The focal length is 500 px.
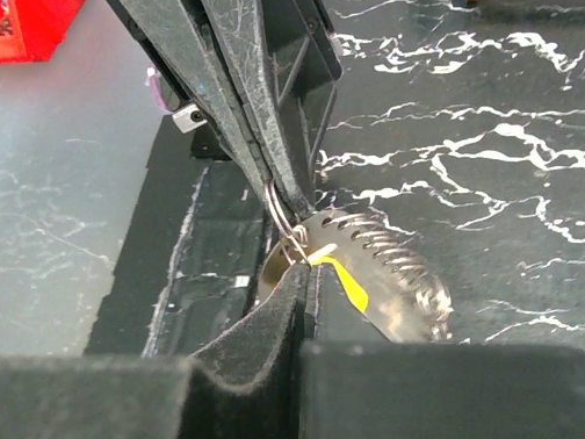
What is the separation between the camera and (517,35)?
436 mm

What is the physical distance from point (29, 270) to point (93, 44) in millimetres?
291

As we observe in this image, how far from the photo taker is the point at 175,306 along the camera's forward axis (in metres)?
0.39

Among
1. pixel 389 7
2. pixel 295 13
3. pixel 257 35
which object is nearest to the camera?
pixel 257 35

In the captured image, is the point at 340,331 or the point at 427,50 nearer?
the point at 340,331

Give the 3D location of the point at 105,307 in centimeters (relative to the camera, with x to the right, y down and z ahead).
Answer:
(-14.5, 6.8, 40.6)

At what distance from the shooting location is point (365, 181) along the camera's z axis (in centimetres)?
40.0

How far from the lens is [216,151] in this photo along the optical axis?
45.5cm

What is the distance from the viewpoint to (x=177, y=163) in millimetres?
466

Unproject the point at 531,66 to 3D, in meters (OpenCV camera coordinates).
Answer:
(0.206, -0.132, 0.414)

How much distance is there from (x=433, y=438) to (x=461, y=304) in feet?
1.05

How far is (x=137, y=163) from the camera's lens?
18.91 inches

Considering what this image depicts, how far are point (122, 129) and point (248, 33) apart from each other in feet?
1.27

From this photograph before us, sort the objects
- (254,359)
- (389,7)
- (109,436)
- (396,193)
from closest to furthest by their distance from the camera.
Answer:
(109,436), (254,359), (396,193), (389,7)

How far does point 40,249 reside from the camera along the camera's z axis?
457mm

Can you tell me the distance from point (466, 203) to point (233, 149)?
25.5 cm

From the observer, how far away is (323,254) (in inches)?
6.02

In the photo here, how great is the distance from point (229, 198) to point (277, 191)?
11.00 inches

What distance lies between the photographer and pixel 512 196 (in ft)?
1.18

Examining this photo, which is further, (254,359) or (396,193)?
(396,193)

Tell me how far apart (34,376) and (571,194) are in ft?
1.25

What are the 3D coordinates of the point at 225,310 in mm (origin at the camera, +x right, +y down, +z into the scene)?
(-48, 67, 379)

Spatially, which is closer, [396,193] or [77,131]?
[396,193]
